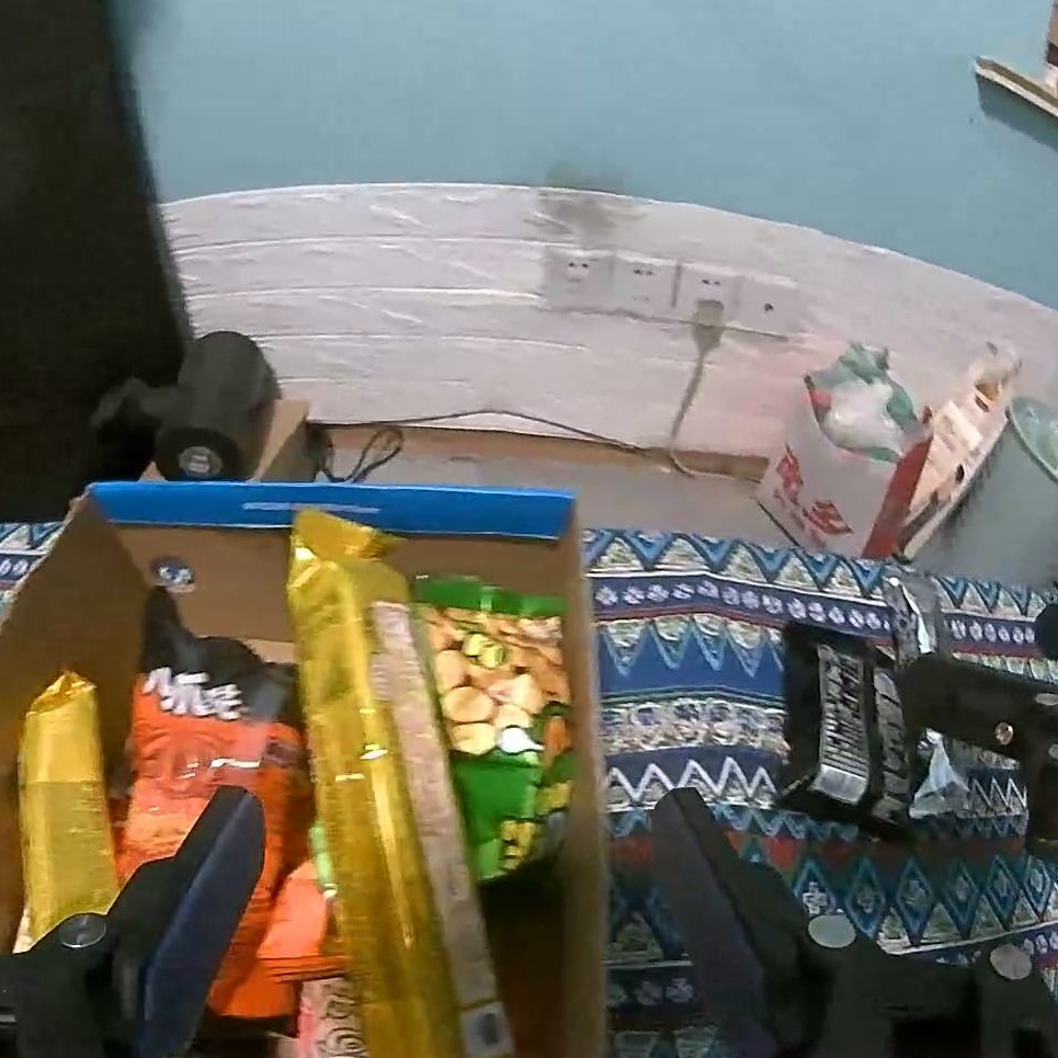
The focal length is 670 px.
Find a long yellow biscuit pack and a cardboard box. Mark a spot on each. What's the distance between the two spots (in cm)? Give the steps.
Long yellow biscuit pack: pixel (436, 1034), depth ~ 15.9 cm
Cardboard box: pixel (205, 539), depth ~ 30.0 cm
Offset across the image ~ 18.7 cm
Depth offset = 30.0 - 15.9 = 14.1 cm
Total distance = sqrt(offset across the image**2 + depth offset**2) = sqrt(18.7**2 + 14.1**2) = 23.4 cm
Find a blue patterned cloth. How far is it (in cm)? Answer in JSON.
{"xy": [686, 614], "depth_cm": 34.1}
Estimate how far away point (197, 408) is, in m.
0.753
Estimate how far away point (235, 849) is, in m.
0.100
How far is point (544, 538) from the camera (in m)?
0.278
